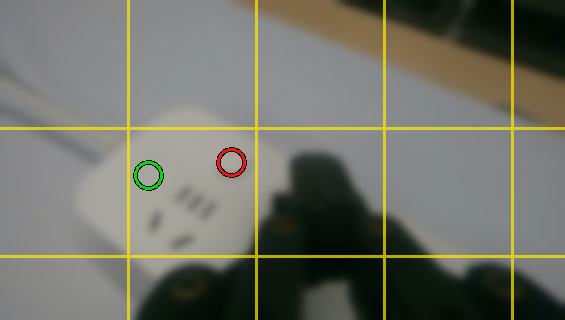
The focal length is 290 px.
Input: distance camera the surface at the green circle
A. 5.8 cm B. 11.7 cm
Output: B.
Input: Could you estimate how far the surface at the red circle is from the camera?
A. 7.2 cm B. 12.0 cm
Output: B.
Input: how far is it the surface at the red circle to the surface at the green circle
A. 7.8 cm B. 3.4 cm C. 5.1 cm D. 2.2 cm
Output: B.
